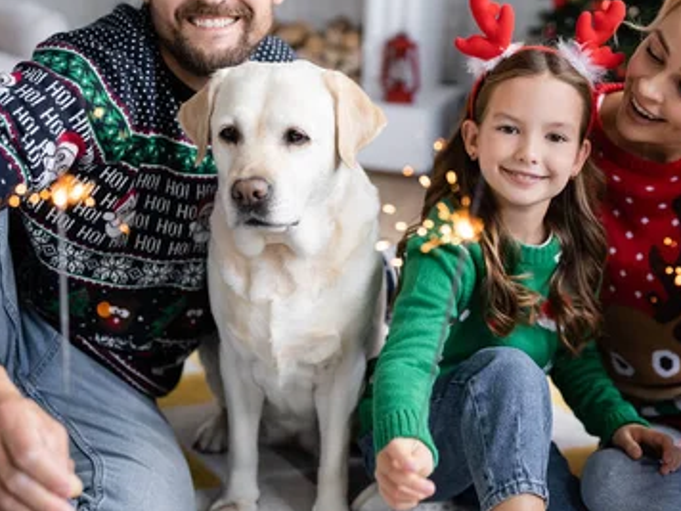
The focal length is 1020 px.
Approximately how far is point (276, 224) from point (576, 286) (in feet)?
1.57

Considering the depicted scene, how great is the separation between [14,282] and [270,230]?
466 mm

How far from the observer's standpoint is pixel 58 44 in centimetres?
148

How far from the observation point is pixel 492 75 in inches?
58.9

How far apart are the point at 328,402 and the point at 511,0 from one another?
3073 millimetres

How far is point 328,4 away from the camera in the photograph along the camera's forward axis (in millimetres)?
4424

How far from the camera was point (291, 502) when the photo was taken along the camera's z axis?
172 centimetres

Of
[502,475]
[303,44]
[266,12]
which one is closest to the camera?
[502,475]

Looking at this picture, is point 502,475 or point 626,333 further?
point 626,333

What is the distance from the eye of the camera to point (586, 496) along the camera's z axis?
1.53 metres

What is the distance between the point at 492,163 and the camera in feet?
4.78

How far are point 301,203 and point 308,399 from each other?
355mm

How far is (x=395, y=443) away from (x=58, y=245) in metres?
0.64

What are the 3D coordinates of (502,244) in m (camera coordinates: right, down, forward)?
(0.24, -0.02, 1.50)

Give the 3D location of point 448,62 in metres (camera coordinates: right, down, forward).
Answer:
(0.47, -0.85, 4.46)

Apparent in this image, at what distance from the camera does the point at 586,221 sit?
5.04 ft

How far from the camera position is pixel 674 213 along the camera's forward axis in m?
1.54

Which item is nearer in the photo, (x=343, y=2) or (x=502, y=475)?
(x=502, y=475)

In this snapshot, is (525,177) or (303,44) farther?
(303,44)

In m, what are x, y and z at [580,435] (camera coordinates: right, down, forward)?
(0.47, 0.35, 1.99)

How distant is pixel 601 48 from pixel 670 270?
359 millimetres

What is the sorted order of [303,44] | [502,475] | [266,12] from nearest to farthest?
[502,475]
[266,12]
[303,44]

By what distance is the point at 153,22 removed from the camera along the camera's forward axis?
1.60m
